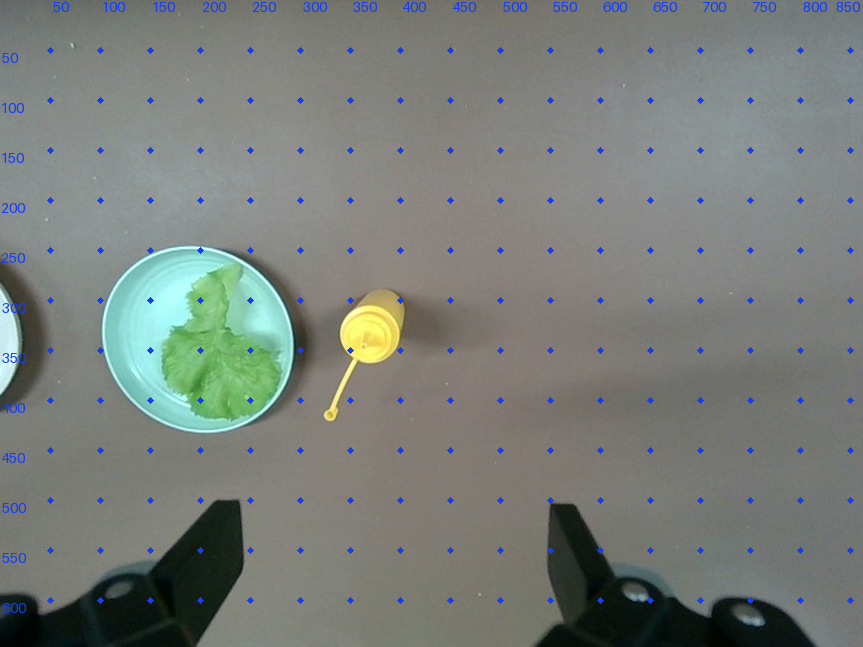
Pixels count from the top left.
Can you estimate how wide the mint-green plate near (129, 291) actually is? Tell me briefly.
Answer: 20 centimeters wide.
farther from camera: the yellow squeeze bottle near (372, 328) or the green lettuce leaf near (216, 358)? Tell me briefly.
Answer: The green lettuce leaf, I'd say.
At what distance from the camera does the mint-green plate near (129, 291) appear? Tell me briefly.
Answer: Depth: 54 centimeters.
